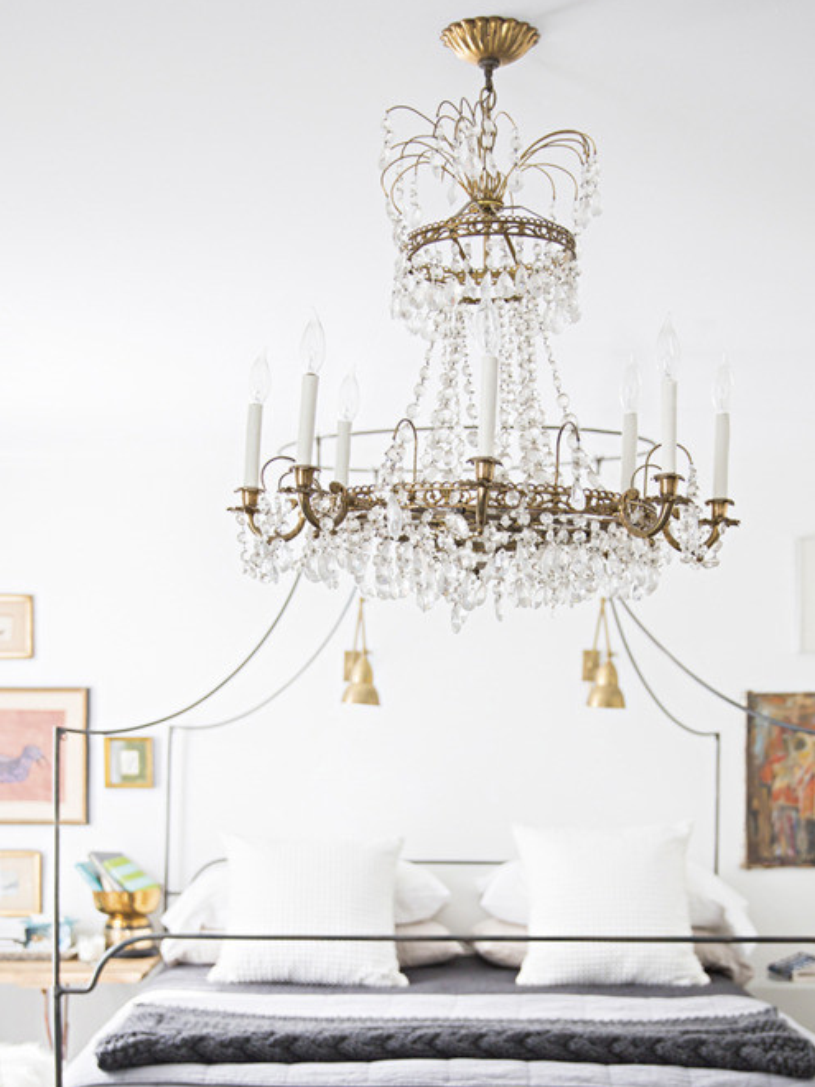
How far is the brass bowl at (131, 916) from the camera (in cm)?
461.7
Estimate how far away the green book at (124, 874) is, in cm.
480.7
